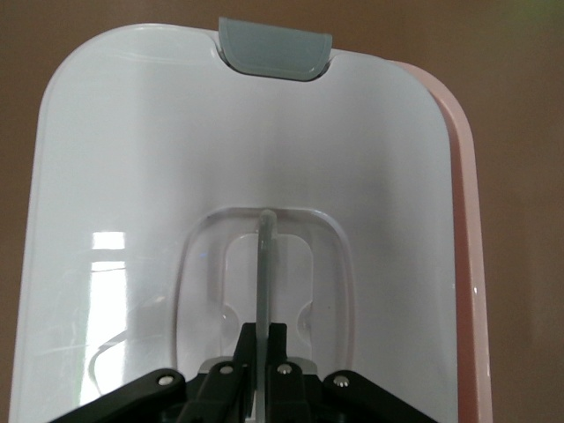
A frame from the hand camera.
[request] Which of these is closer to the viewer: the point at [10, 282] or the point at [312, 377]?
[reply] the point at [312, 377]
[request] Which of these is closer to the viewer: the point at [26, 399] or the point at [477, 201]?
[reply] the point at [26, 399]
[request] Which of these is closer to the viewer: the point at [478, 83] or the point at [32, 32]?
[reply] the point at [32, 32]
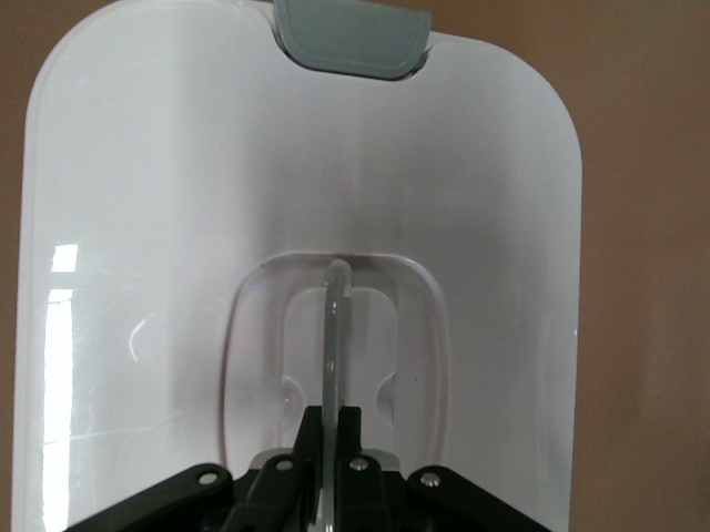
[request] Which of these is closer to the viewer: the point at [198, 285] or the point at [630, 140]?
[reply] the point at [198, 285]
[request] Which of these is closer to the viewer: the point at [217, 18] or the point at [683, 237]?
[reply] the point at [217, 18]
